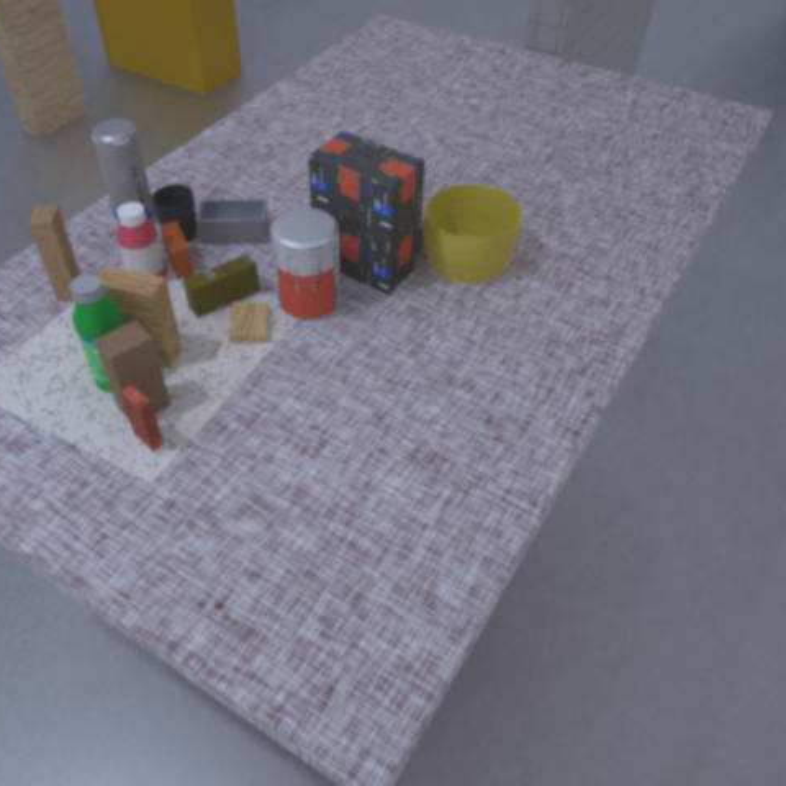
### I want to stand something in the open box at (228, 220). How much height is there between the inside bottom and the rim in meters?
0.032

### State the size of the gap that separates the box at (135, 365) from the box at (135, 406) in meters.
0.009

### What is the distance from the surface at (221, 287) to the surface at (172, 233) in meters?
0.114

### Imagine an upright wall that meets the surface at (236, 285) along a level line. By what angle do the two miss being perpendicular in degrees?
90

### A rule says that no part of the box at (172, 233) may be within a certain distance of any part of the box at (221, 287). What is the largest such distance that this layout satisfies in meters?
0.049

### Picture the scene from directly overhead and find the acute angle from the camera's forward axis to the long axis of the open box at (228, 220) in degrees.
85

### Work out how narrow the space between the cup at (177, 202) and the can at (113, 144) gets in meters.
0.023

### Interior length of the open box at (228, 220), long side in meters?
0.079

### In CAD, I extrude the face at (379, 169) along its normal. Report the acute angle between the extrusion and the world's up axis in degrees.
0

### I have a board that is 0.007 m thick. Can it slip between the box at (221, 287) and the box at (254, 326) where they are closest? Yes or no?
Yes.

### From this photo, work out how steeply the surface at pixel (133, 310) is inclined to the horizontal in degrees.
90

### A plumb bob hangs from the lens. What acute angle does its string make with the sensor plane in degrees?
47

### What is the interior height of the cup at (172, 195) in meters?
0.053

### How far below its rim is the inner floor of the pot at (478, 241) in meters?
0.069

